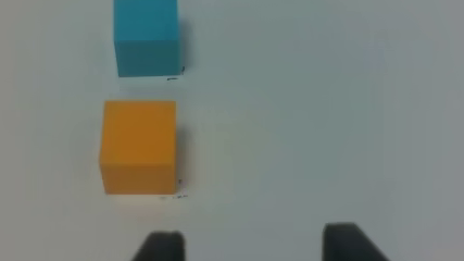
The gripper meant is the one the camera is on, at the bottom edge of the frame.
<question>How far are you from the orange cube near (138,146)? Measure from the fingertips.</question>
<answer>~9.7 inches</answer>
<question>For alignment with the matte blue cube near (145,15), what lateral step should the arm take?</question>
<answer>1.7 inches left</answer>
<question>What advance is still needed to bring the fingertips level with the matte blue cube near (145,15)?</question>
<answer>~11.9 inches</answer>
